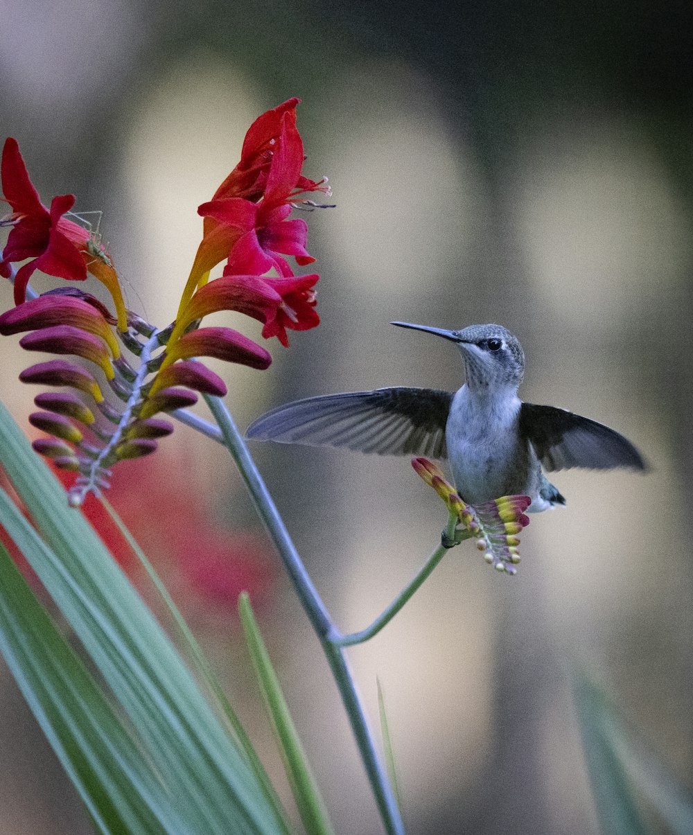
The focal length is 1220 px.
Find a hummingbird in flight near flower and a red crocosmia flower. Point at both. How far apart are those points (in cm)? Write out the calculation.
Hummingbird in flight near flower: at (460, 425), depth ≈ 33.3 cm
Red crocosmia flower: at (257, 204), depth ≈ 27.0 cm
Gap in the image plane ≈ 7.1 cm
Depth gap = 33.3 - 27.0 = 6.3 cm
Distance = sqrt(gap in the image plane^2 + depth gap^2) = sqrt(7.1^2 + 6.3^2) = 9.5 cm
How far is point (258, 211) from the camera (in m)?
0.267
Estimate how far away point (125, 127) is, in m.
0.431
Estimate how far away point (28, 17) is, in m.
0.411
